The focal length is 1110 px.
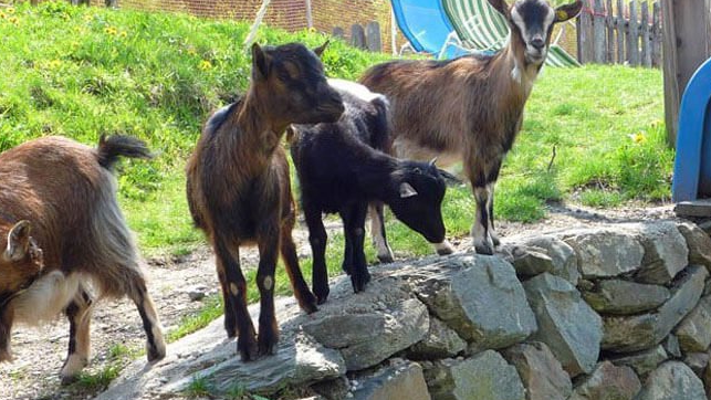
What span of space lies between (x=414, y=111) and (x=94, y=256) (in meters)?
2.23

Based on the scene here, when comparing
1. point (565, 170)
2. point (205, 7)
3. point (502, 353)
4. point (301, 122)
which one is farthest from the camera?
point (205, 7)

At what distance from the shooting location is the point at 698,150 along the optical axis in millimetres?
6008

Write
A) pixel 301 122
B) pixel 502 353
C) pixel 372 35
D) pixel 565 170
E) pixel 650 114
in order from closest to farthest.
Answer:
pixel 301 122 < pixel 502 353 < pixel 565 170 < pixel 650 114 < pixel 372 35

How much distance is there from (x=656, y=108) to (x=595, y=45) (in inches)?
328

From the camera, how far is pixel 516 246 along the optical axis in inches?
201

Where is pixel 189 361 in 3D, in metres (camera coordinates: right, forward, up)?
(-0.65, 4.36, -0.63)

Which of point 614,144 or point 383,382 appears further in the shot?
point 614,144

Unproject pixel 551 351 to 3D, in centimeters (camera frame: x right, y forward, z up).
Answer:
(88, 497, -69)

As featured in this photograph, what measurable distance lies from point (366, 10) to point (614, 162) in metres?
18.8

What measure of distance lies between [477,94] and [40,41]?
15.2ft

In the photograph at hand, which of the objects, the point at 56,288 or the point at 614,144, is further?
the point at 614,144

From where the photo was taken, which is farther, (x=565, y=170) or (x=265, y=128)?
(x=565, y=170)

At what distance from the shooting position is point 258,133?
3988mm

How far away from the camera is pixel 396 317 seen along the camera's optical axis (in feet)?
14.1

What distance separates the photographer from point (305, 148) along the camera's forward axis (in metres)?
4.54

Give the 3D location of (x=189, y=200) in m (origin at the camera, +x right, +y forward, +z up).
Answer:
(-0.67, 4.55, 0.00)

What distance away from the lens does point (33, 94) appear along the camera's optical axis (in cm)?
831

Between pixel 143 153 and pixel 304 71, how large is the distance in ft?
3.72

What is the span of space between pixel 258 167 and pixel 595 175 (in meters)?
3.62

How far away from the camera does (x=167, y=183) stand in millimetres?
7871

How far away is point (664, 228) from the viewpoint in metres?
5.58

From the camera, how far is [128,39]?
9545 mm
